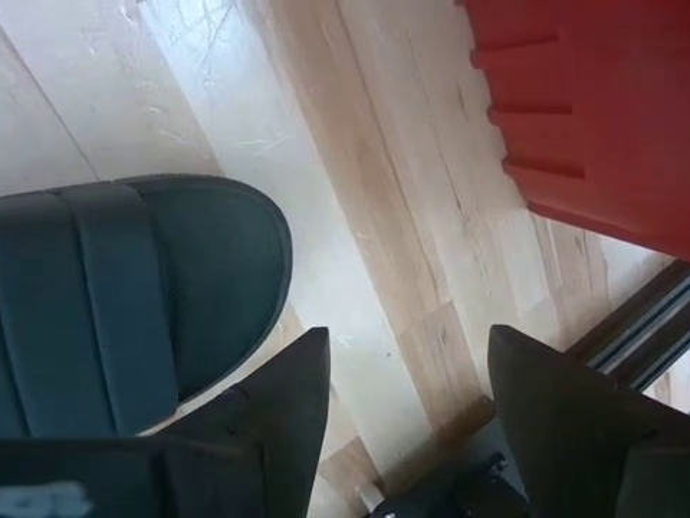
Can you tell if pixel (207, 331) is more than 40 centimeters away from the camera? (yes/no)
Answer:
no
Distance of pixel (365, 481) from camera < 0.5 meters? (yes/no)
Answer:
yes
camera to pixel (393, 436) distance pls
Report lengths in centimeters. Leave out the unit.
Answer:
28.9
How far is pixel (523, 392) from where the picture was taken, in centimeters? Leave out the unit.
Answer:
8.6
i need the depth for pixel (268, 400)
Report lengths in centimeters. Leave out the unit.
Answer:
6.9
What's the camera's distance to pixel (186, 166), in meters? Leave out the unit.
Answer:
0.199
